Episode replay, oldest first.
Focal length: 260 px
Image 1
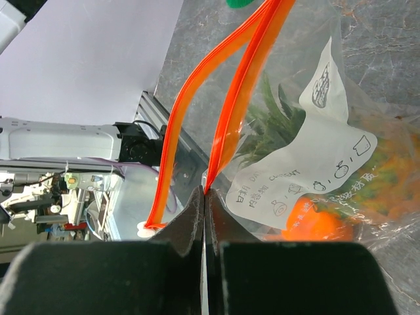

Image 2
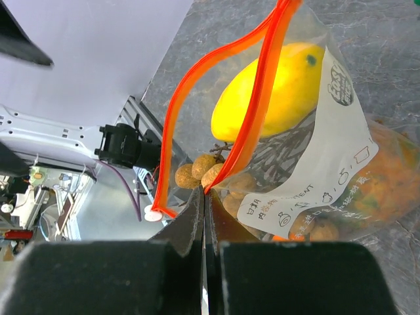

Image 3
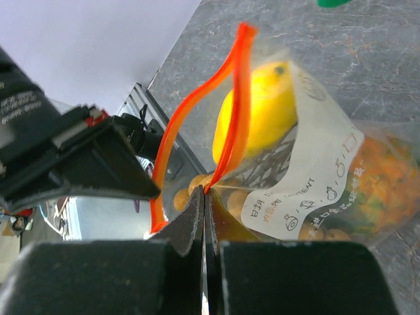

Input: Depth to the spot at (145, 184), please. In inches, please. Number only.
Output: 9.5
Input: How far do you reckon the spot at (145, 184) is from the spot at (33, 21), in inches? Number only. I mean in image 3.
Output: 24.4
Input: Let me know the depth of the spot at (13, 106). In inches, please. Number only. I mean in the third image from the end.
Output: 26.6
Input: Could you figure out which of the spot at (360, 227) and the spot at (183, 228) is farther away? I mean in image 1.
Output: spot at (360, 227)
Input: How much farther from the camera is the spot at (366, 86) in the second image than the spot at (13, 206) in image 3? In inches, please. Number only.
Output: 6.3
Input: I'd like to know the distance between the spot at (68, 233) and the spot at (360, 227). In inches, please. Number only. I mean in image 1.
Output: 192.0
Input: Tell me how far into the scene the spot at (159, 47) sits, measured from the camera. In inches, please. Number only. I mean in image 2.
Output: 29.6
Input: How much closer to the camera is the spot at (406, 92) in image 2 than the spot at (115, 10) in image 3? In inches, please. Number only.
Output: 14.6
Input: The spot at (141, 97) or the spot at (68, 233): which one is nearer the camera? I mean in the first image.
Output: spot at (141, 97)
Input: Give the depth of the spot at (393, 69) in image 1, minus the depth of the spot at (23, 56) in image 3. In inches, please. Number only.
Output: -14.3
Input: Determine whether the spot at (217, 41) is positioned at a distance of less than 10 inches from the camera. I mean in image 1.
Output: no
